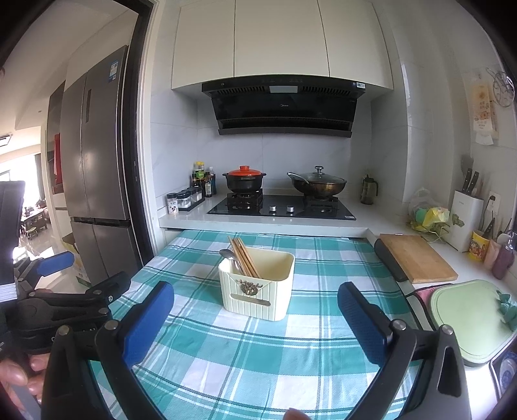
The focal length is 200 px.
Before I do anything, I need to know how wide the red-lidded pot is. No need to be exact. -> roughly 22cm
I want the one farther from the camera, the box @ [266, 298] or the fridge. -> the fridge
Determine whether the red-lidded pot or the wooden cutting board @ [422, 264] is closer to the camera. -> the wooden cutting board
